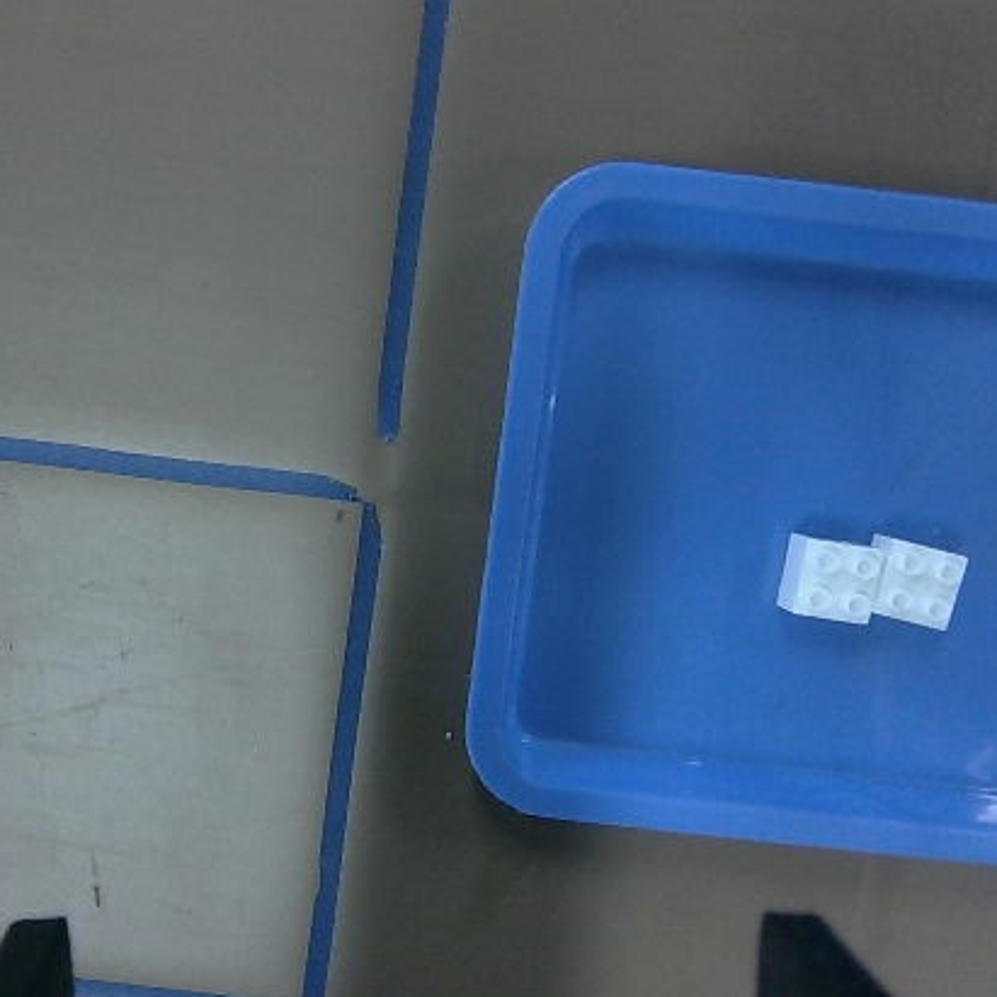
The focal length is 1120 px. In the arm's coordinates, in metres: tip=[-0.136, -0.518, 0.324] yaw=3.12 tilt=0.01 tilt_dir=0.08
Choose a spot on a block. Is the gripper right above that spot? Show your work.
Block: pixel (825, 578)
Going straight down, the gripper lands at: (373, 573)
Gap right in the image ≈ 0.187 m
Gap up in the image ≈ -0.001 m
Image right, in the arm's axes = (cos(yaw), sin(yaw)) = (cos(3.12), sin(3.12)) = (-1.000, 0.022)
Image up, in the arm's axes = (-sin(yaw), cos(yaw)) = (-0.022, -1.000)
Move = gap right * image right + gap up * image up = 0.187 * (-1.000, 0.022) + (-0.001) * (-0.022, -1.000) = (-0.187, 0.005) m
Target = tip + move = (-0.136, -0.518) + (-0.187, 0.005) = (-0.323, -0.513) m
Distance to move = sqrt((-0.187)^2 + 0.005^2) = 0.187 m
Lined up (within 0.02 m)? 0.187 >= 0.02, so no
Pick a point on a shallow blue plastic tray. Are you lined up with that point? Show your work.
Shallow blue plastic tray: pixel (755, 362)
Going straight down, the gripper lands at: (373, 573)
Gap right in the image ≈ 0.162 m
Gap up in the image ≈ 0.089 m
Image right, in the arm's axes = (cos(yaw), sin(yaw)) = (cos(3.12), sin(3.12)) = (-1.000, 0.022)
Image up, in the arm's axes = (-sin(yaw), cos(yaw)) = (-0.022, -1.000)
Move = gap right * image right + gap up * image up = 0.162 * (-1.000, 0.022) + 0.089 * (-0.022, -1.000) = (-0.164, -0.085) m
Target = tip + move = (-0.136, -0.518) + (-0.164, -0.085) = (-0.300, -0.603) m
Distance to move = sqrt((-0.164)^2 + (-0.085)^2) = 0.185 m
Lined up (within 0.02 m)? 0.185 >= 0.02, so no
